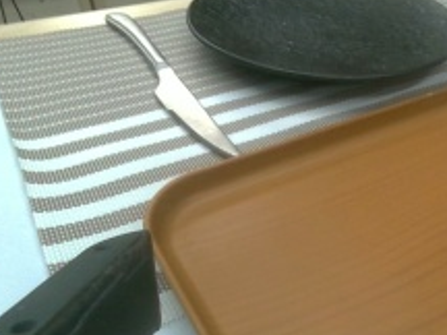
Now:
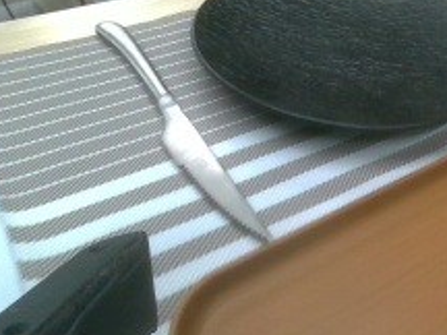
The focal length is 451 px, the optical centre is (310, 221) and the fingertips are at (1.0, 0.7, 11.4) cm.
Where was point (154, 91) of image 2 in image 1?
[152, 61]
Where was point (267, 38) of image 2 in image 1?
[255, 23]
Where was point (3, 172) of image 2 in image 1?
[17, 114]
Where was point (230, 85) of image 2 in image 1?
[217, 47]
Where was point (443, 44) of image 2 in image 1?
[412, 28]
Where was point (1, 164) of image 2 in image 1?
[15, 109]
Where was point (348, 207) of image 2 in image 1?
[309, 134]
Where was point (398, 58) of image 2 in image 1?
[370, 39]
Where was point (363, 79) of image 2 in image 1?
[337, 53]
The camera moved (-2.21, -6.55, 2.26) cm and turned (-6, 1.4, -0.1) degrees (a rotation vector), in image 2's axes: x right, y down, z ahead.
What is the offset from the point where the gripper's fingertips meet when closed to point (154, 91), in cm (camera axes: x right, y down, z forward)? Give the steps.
Same point in image 1: (152, 61)
Lens distortion: small
With the camera's turn undone = (152, 61) rotated by (6, -1.4, 0.1) degrees = (132, 3)
Disparity in y = 3 - 91 = -88 px
Pixels from centre = 3 - 221 = -218 px
Depth = (focal length * move down - pixels from centre * move ahead) / disparity = (451 * (-6.55) - (-218) * 2.26) / (-88) = (-2954.05 - (-492.68)) / (-88) = -2461.37 / (-88) = 28.0 cm
Right of the camera = (x - centre x) * depth / focal length = (154 - 310) * 28.0 / 451 = -9.7 cm
Down from the camera = (y - centre y) * depth / focal length = (91 - 221) * 28.0 / 451 = -8.1 cm
From the fingertips = (right, down, depth) - fingertips = (-9.7, -8.1, 28.0) - (1.0, 0.7, 11.4) = (-10.7, -8.8, 16.6) cm
Between the fingers? no
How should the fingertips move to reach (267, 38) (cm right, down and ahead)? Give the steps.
Same point in image 1: (255, 23)
Lens distortion: small
With the camera's turn undone = (255, 23) rotated by (6, -1.4, 0.1) degrees = (241, -37)
Disparity in y = -37 - 38 = -75 px
Pixels from centre = -37 - 221 = -258 px
Depth = (focal length * move down - pixels from centre * move ahead) / disparity = (451 * (-6.55) - (-258) * 2.26) / (-75) = (-2954.05 - (-583.08)) / (-75) = -2370.97 / (-75) = 31.6 cm
Right of the camera = (x - centre x) * depth / focal length = (267 - 310) * 31.6 / 451 = -3.0 cm
Down from the camera = (y - centre y) * depth / focal length = (38 - 221) * 31.6 / 451 = -12.8 cm
From the fingertips = (right, down, depth) - fingertips = (-3.0, -12.8, 31.6) - (1.0, 0.7, 11.4) = (-4.0, -13.5, 20.2) cm
Between the fingers? no
